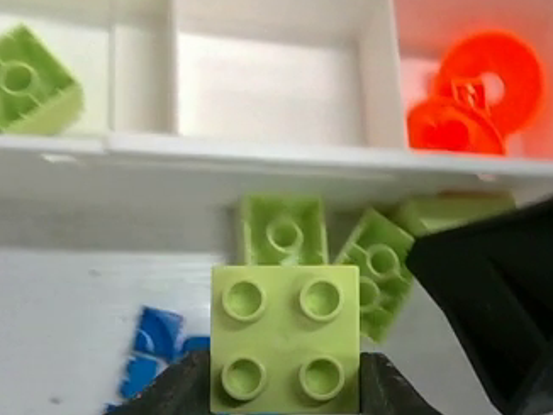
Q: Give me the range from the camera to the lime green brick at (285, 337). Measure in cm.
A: 13.6 centimeters.
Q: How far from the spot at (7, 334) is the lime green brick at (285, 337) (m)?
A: 0.145 meters.
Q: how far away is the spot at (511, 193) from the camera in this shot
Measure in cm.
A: 26.7 centimeters.
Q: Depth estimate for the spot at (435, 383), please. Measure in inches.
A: 10.6 inches.
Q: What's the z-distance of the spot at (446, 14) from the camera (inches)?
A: 11.7 inches.
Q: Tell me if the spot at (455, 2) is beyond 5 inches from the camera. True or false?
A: True.
